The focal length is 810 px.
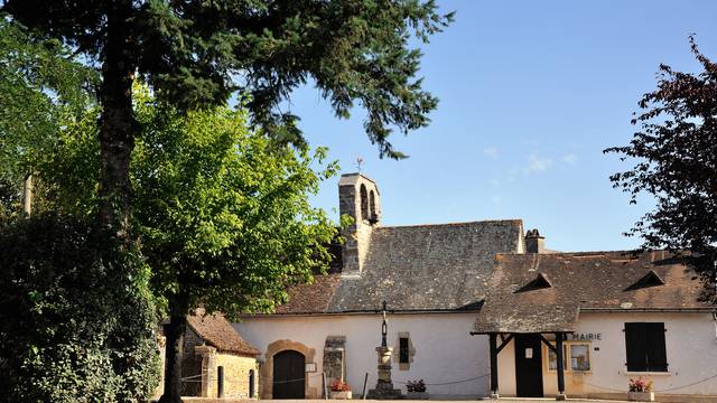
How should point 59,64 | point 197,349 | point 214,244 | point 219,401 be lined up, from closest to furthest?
point 59,64 → point 214,244 → point 219,401 → point 197,349

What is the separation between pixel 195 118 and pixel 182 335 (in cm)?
548

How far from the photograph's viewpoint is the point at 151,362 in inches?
534

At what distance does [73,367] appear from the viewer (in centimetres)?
1230

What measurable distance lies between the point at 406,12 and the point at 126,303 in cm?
671

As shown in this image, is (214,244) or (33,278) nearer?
(33,278)

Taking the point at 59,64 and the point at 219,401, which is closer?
the point at 59,64

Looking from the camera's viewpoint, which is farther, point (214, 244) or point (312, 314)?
point (312, 314)

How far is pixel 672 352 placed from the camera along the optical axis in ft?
85.4

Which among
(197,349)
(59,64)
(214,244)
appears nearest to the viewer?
(59,64)

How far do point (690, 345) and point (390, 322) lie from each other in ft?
33.6

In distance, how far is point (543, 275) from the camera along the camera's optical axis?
28.2 m

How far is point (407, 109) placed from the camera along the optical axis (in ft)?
47.1

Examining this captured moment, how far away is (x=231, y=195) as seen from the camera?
63.3 ft

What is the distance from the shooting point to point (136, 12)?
13.2m

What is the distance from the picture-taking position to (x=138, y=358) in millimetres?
13242

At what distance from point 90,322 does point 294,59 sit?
16.8 ft

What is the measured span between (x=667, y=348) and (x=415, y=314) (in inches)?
339

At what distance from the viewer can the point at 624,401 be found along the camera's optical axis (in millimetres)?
25953

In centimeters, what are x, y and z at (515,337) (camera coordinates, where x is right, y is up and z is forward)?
(538, -465, 2764)

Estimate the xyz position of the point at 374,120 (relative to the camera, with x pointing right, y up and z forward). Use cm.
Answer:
(29, 144, 1430)

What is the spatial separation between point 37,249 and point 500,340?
1895 centimetres

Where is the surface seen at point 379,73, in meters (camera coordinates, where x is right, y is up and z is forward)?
(0.36, 2.23, 14.05)
